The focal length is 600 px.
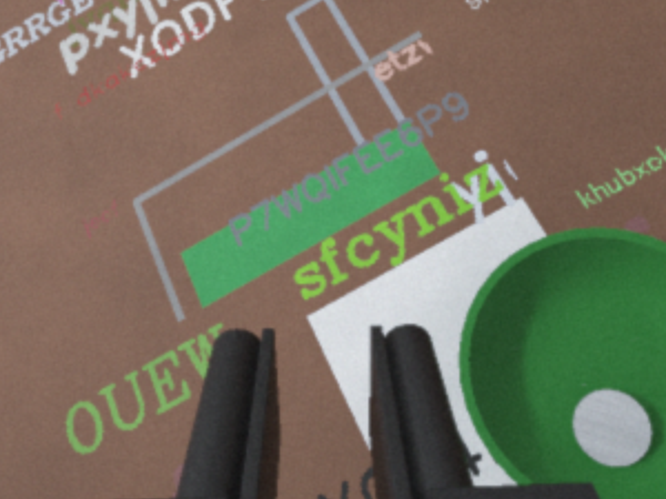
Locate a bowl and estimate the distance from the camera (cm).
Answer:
(624, 342), 18.2 cm

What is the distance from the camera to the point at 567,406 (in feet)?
0.601

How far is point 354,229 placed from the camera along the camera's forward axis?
215mm

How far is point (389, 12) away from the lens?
0.746 feet

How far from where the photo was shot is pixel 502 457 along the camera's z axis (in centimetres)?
17.2

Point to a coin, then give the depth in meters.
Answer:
(611,429), 0.176 meters

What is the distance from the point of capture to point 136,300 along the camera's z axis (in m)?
0.232

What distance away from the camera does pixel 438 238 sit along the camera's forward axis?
0.677ft

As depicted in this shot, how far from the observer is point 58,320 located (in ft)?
0.784

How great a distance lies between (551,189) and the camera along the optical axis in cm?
19.9
